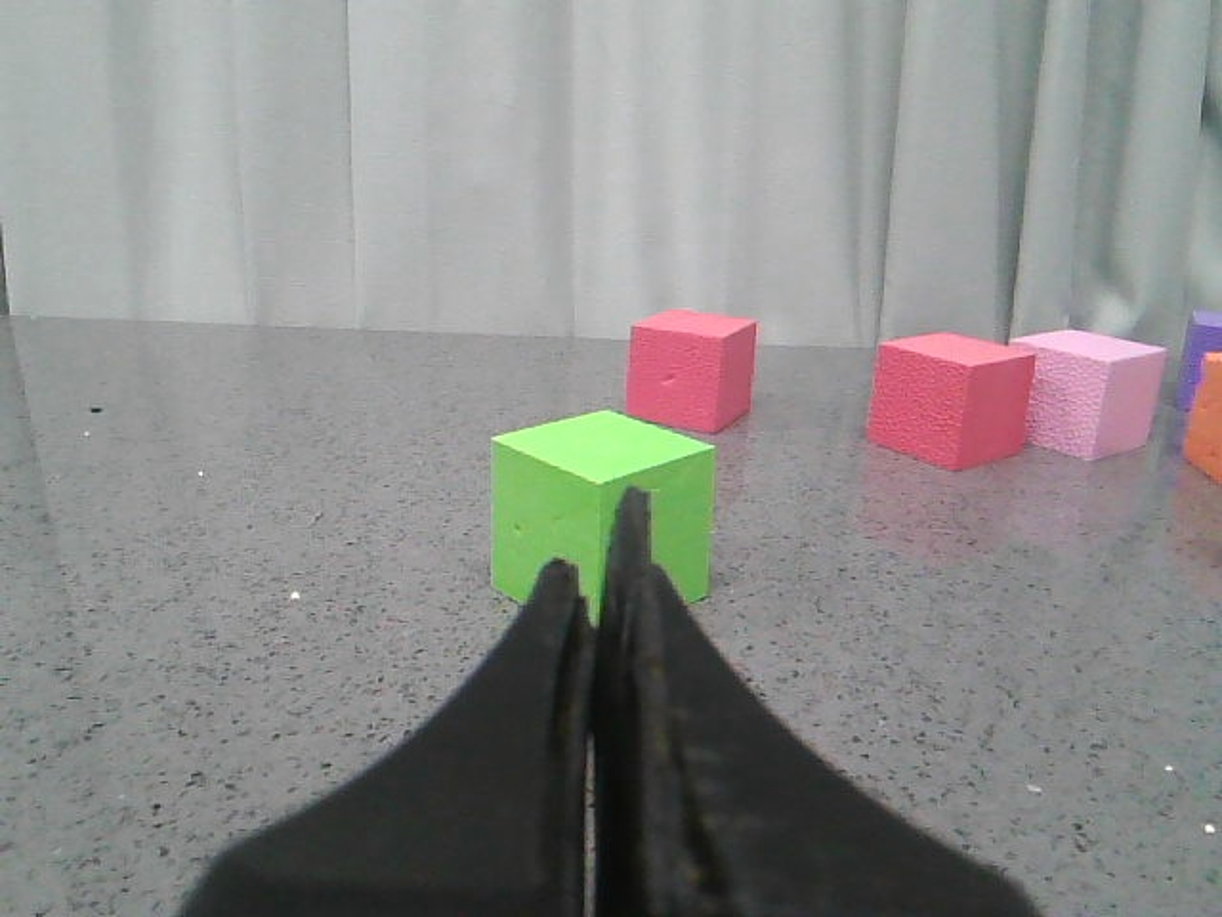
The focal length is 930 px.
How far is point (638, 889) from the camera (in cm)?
7.2
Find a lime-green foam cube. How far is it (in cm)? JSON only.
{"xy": [562, 472], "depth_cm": 31.9}
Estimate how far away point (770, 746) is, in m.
0.077
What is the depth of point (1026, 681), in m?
0.314
